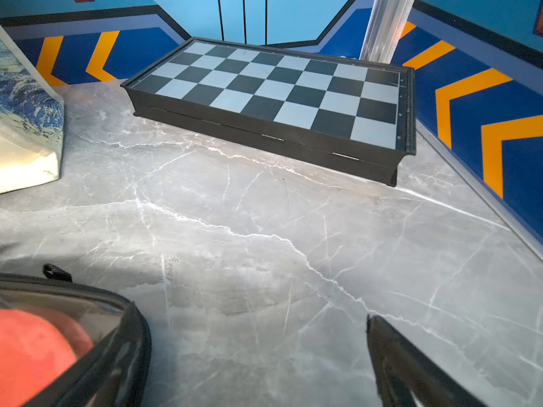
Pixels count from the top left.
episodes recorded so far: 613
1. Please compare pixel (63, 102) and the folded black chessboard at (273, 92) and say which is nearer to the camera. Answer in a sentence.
It's the folded black chessboard at (273, 92).
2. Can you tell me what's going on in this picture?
A folded chessboard sits on a grey marble-patterned surface near a blue wall with orange chevrons, with a black-edged case holding something red at the lower left and dark gripper parts at the bottom edge.
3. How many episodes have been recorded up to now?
So far, 613 episodes have been recorded.
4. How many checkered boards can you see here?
Just one.
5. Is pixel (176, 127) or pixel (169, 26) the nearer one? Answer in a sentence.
Pixel (176, 127) is in front.
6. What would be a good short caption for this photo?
A closed chess set rests on a marbled tabletop against a bright blue backdrop.
